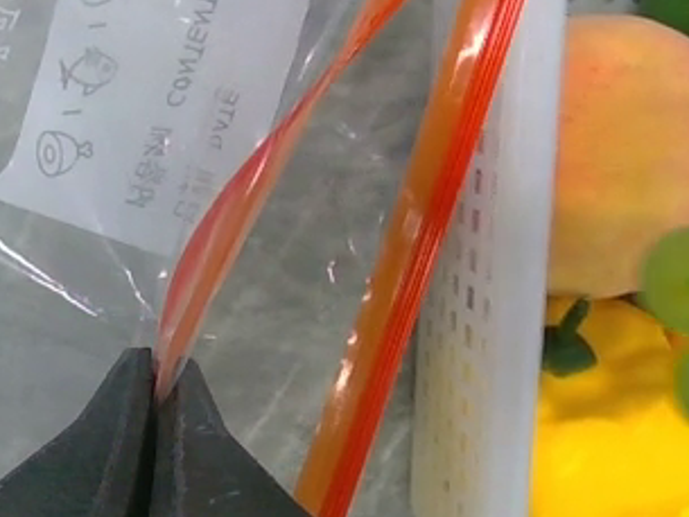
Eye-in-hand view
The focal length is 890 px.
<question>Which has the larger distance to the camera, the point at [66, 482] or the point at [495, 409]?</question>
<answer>The point at [495, 409].</answer>
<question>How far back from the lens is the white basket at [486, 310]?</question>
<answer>Approx. 218 mm.</answer>
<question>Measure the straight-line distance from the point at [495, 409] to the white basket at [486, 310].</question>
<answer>Approx. 24 mm.</answer>
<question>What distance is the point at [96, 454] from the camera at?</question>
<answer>Approx. 95 mm.</answer>
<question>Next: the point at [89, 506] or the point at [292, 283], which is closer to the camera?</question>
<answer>The point at [89, 506].</answer>
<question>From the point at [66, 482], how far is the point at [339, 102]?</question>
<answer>Approx. 213 mm.</answer>
